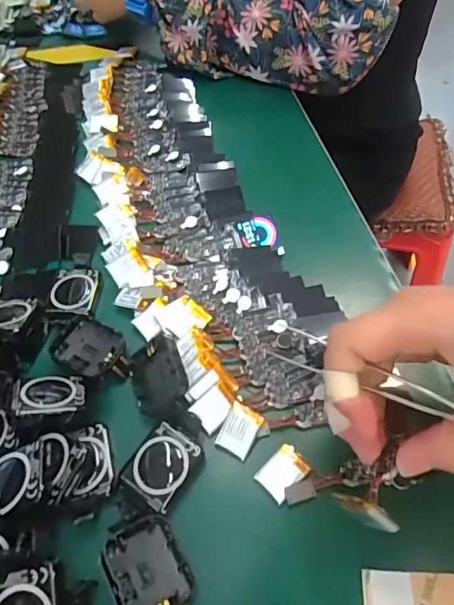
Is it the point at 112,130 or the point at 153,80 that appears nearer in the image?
the point at 112,130

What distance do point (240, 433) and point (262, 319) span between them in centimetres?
7.3

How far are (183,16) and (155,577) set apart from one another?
0.467 metres

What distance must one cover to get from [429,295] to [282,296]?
12.8 centimetres

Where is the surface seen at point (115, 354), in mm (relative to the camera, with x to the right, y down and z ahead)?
(-66, 29, 299)

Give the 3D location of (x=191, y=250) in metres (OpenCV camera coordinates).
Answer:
(-0.025, -0.038, 0.339)

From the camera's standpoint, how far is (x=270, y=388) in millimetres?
288

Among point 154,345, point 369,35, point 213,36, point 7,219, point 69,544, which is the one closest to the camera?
point 69,544

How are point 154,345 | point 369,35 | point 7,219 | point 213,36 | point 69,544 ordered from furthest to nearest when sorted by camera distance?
1. point 213,36
2. point 369,35
3. point 7,219
4. point 154,345
5. point 69,544

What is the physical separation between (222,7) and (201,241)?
0.877ft

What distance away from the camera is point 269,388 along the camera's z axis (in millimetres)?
288

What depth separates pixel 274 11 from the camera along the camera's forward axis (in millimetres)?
426

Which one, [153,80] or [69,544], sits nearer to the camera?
[69,544]

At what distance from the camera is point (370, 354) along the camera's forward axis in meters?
0.205

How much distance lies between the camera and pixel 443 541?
245 mm

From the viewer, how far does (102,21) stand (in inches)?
21.19

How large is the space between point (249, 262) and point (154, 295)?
6.9cm

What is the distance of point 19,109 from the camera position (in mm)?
456

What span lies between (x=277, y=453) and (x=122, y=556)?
87mm

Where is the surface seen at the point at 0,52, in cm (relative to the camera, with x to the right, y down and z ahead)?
(-25.9, -28.6, 52.5)

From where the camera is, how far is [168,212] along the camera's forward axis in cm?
36.5

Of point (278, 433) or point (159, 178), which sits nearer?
point (278, 433)

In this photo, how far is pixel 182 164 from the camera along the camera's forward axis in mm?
389
